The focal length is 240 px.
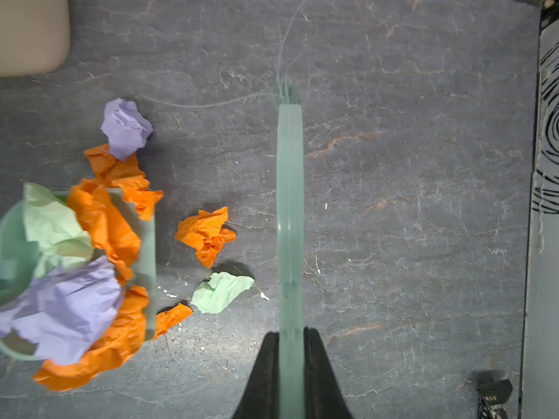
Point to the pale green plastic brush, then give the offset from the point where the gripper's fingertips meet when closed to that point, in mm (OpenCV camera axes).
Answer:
(290,218), offset (1, -47, -13)

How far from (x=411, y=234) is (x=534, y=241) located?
261 millimetres

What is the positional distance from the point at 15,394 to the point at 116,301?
0.256 meters

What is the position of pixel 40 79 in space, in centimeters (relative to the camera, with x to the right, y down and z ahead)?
(-32.5, -16.7, 33.5)

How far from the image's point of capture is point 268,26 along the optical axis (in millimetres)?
357

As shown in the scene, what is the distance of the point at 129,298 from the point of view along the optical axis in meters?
0.224

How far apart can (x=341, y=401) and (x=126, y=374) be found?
369 mm

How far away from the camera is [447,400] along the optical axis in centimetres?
33.6

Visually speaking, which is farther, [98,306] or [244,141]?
[244,141]

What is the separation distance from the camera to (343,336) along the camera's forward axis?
334 mm

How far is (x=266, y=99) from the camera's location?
0.350 meters

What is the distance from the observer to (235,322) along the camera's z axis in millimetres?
328

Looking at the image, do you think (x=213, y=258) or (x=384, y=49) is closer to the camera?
(x=213, y=258)

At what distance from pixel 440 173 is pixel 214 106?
35.9 centimetres

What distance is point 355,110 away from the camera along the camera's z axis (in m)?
0.357

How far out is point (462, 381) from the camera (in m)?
0.339

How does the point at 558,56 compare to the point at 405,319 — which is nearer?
the point at 405,319

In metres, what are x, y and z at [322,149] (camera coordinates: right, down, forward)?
(0.065, -0.084, 0.350)
